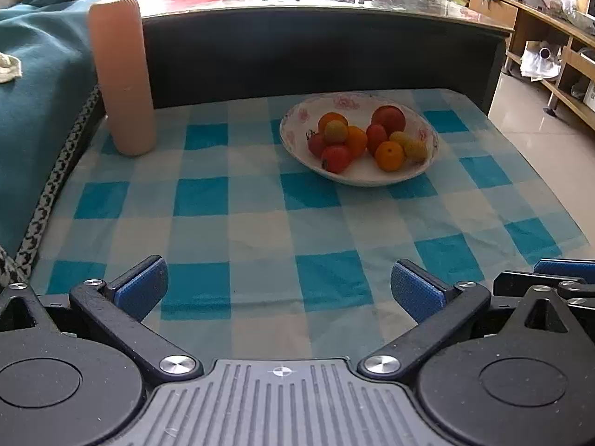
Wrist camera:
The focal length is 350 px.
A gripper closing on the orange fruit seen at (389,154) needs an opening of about 3.2 cm.
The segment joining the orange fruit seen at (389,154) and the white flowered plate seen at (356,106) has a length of 12.1 cm.
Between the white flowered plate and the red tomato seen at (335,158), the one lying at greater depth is the white flowered plate.
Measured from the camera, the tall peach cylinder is 30.2 cm away.
